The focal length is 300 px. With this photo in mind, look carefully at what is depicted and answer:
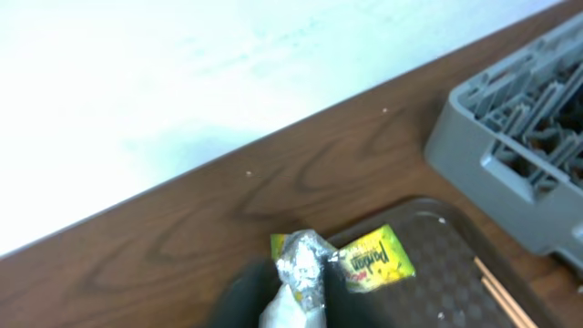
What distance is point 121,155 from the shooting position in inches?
14.30

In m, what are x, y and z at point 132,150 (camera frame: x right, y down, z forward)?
(-0.200, -0.017, 0.365)

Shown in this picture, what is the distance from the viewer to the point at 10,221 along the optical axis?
361mm

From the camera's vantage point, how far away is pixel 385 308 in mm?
295

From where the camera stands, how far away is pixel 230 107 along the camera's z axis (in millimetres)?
385

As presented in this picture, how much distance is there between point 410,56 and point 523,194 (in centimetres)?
27.5

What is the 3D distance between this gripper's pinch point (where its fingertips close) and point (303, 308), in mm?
218

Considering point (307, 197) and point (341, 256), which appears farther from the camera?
point (307, 197)

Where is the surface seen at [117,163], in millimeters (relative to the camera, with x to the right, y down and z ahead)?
(-222, -1, 369)

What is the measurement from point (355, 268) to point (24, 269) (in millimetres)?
417

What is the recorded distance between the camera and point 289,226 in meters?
0.364

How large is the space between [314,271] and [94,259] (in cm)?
28.6

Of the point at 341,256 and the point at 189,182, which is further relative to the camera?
the point at 189,182

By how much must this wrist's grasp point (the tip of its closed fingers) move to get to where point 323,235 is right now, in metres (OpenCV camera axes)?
(0.037, 0.050, 0.255)

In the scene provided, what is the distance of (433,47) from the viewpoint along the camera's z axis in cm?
48.0

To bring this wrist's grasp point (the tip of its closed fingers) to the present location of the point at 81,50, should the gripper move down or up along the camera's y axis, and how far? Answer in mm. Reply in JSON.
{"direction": "up", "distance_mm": 138}

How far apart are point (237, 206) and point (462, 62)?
43.7 centimetres

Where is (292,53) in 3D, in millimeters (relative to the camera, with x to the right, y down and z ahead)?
(-1, -139, 369)

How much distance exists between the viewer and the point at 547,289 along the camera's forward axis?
0.950ft

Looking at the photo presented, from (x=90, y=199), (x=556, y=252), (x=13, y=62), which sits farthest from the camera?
(x=90, y=199)

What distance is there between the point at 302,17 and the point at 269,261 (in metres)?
0.284

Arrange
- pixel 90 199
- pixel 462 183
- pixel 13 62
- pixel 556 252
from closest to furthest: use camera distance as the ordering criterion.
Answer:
pixel 13 62 < pixel 556 252 < pixel 462 183 < pixel 90 199

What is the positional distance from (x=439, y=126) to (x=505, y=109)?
135 millimetres

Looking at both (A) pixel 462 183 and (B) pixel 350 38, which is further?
(B) pixel 350 38

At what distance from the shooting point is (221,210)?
389 mm

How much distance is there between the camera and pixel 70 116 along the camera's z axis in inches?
11.94

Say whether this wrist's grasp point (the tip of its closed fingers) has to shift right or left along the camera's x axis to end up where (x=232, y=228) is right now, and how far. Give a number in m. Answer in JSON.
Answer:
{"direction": "left", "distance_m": 0.076}
